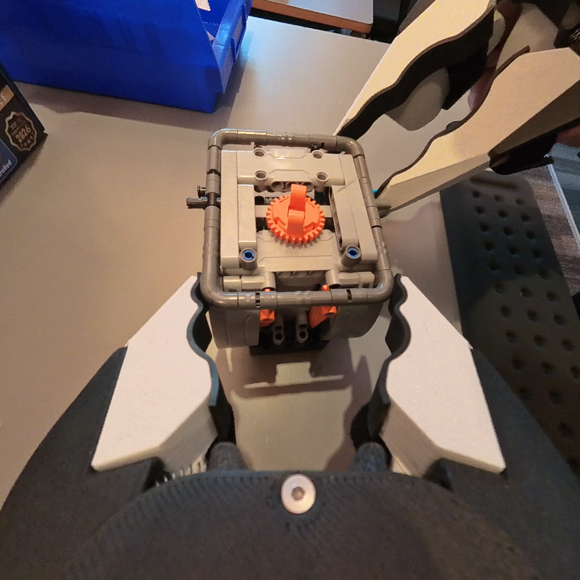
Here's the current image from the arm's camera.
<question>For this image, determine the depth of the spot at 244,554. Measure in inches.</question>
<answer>1.6 in, roughly.</answer>
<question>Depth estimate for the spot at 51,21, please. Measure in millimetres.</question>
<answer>It's about 260 mm away.</answer>
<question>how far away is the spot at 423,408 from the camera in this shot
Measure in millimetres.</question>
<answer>Depth: 65 mm.</answer>
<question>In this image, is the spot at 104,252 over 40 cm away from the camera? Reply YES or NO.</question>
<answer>NO.</answer>
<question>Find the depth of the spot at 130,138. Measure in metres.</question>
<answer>Estimated at 0.295 m.</answer>
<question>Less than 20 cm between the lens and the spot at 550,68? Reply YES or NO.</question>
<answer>YES.</answer>
